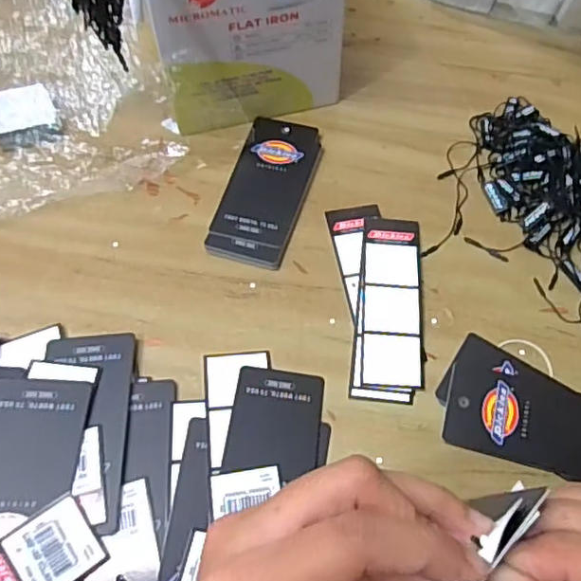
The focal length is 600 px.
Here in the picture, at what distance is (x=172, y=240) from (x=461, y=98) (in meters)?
0.255

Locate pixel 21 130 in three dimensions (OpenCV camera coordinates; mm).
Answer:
(-184, -112, 436)

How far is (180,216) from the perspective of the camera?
418mm

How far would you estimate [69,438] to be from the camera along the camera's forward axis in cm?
33.4

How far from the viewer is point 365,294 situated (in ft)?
1.252

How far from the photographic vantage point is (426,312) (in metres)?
0.377

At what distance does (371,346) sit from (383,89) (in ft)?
0.749

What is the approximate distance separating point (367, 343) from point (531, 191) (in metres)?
0.171

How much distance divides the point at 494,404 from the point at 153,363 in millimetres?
200

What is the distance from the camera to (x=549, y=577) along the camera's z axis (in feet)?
0.537

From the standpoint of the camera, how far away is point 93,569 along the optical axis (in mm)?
307

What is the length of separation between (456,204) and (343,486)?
11.37 inches

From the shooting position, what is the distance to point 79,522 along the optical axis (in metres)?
0.314

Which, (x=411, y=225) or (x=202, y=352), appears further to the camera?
(x=411, y=225)

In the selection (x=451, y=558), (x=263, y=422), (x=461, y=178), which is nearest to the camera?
(x=451, y=558)

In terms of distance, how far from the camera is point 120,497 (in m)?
0.324

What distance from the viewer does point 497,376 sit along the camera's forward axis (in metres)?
0.354

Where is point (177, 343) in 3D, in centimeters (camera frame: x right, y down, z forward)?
(-6.6, 3.1, 37.4)

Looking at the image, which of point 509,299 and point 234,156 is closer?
point 509,299

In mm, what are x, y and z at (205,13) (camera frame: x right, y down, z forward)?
(-51, -169, 367)

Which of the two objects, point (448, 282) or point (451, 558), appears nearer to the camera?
point (451, 558)

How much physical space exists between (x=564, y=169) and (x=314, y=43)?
7.94 inches

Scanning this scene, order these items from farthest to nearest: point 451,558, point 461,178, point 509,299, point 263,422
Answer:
point 461,178, point 509,299, point 263,422, point 451,558
